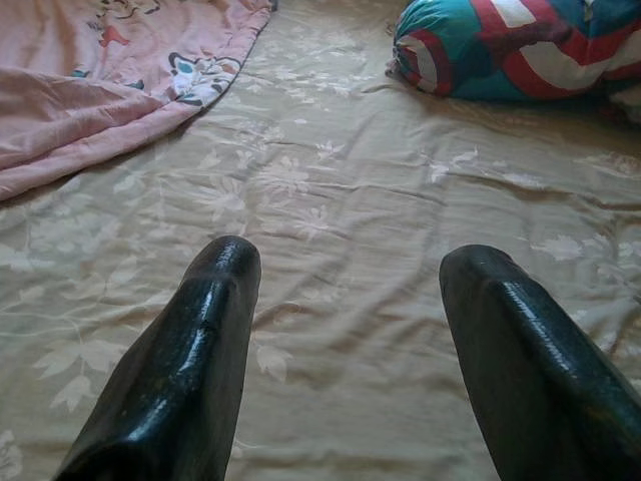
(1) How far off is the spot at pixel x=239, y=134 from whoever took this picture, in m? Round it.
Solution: The camera is 0.65 meters from the spot at pixel x=239, y=134.
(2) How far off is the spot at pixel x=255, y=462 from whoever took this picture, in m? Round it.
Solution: The camera is 0.33 meters from the spot at pixel x=255, y=462.
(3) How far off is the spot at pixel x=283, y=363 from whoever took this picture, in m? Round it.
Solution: The camera is 0.39 meters from the spot at pixel x=283, y=363.
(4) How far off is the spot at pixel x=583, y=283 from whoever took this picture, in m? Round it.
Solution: The camera is 0.53 meters from the spot at pixel x=583, y=283.
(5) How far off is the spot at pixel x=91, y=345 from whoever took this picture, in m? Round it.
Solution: The camera is 0.37 meters from the spot at pixel x=91, y=345.
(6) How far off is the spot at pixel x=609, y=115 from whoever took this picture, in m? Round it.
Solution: The camera is 0.86 meters from the spot at pixel x=609, y=115.
